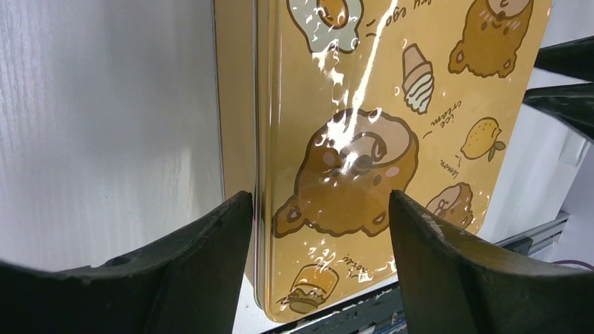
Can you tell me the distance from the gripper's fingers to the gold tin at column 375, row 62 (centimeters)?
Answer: 6.4
